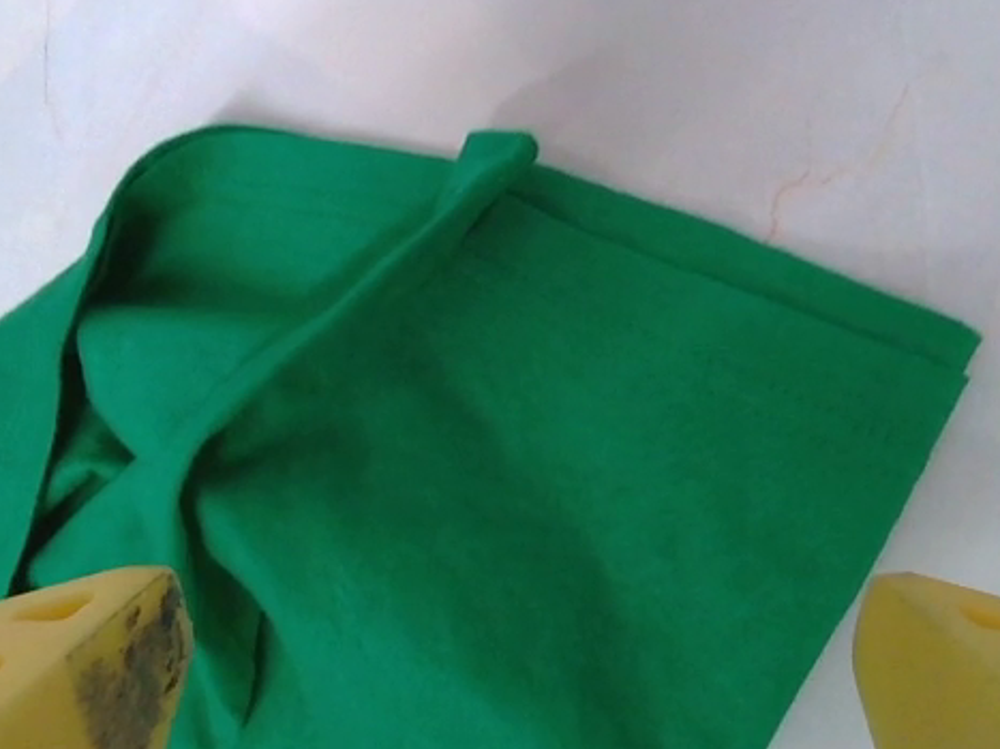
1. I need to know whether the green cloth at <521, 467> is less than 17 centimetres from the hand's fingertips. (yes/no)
yes
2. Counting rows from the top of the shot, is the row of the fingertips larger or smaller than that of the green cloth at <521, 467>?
larger
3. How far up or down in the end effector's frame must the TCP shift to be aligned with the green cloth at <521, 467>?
down 4.0 centimetres
